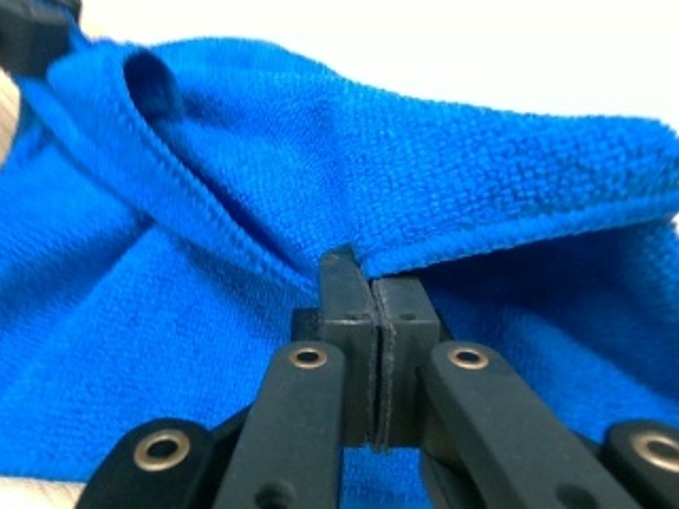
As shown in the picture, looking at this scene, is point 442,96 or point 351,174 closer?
point 351,174

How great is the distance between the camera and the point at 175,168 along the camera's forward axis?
99 mm

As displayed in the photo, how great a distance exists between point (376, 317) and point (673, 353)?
0.186 feet

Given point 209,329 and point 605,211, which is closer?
point 605,211

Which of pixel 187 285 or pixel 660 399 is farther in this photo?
pixel 187 285

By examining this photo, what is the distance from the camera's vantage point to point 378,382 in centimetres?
7.7

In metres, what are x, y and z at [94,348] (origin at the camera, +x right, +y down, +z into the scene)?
(-0.055, 0.021, 0.101)

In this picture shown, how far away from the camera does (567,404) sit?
0.096 meters

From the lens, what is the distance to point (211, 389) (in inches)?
3.94

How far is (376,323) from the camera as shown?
0.244 feet

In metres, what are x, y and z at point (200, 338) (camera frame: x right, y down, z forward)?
(-0.032, 0.019, 0.106)

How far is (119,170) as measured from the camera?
0.117 metres

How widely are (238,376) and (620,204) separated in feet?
0.265

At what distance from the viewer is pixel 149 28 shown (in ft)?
0.796

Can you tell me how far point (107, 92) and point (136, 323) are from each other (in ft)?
0.185

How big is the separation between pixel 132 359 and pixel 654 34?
0.247 m

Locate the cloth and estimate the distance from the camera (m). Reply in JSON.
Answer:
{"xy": [463, 168], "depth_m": 0.081}

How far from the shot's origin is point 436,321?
0.240 ft
